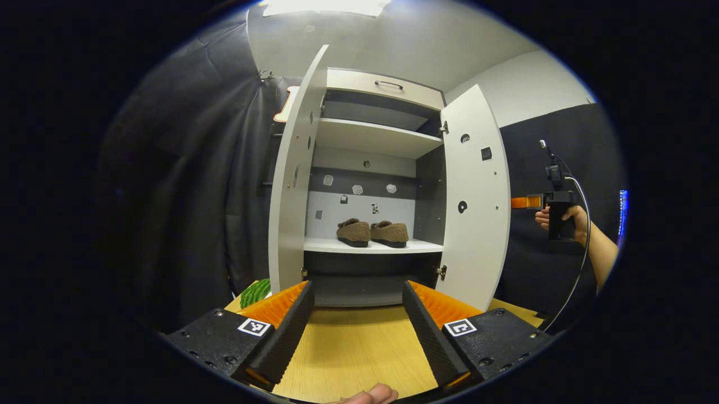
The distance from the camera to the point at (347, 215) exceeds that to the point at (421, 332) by 28.5 in.
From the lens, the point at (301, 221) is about 17.1 in away.
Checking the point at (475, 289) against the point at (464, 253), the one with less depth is the point at (475, 289).
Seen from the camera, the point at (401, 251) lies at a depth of 21.3 in.
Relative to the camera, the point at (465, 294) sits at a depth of 16.1 in.
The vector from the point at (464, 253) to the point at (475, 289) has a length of 5.2 in.
